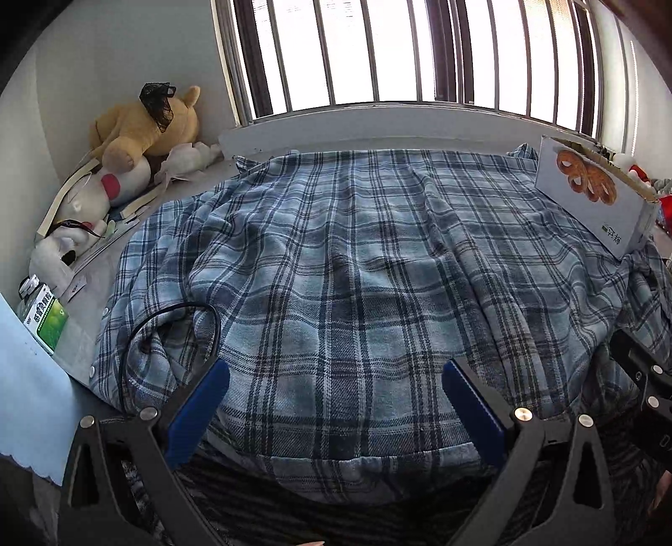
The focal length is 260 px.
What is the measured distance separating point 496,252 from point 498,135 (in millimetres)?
564

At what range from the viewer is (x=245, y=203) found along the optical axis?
1.080 feet

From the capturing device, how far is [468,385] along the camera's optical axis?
80 millimetres

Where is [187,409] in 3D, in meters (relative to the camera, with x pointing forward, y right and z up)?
(0.067, -0.048, -0.041)

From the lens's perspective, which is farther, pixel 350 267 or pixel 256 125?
pixel 256 125

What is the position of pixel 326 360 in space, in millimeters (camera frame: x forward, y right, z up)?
(157, -6, -48)

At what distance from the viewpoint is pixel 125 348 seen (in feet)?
0.552

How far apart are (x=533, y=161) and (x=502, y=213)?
0.269 m

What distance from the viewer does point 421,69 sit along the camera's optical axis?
0.474 metres

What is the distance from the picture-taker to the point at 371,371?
0.152 metres

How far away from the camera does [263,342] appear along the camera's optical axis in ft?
0.557

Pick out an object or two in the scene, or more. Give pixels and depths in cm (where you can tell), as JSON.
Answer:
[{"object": "yellow plush animal", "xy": [147, 125], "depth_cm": 41.6}, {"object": "thin black cable", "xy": [166, 309]}, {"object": "green-labelled bottle", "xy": [43, 318]}, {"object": "blue plaid blanket", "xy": [357, 261], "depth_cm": 23.4}]

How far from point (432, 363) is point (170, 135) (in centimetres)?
77.4

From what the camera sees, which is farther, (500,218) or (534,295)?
(500,218)

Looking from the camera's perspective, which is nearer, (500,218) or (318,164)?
(500,218)

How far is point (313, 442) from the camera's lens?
12.3cm

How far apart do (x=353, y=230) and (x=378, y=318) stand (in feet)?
0.396

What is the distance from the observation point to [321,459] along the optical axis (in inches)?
4.60
